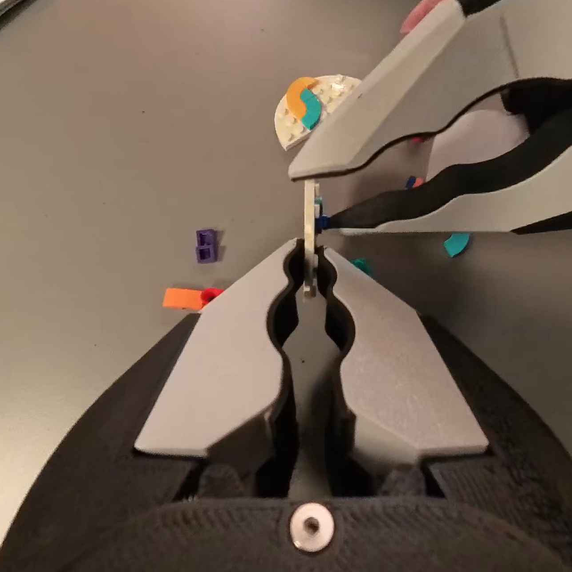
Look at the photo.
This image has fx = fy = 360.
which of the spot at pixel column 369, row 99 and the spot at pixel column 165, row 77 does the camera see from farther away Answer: The spot at pixel column 165, row 77.
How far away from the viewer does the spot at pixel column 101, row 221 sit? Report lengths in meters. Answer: 0.186 meters.
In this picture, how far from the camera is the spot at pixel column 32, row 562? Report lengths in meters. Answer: 0.054 meters.
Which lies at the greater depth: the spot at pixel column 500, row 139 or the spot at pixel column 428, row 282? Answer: The spot at pixel column 428, row 282.
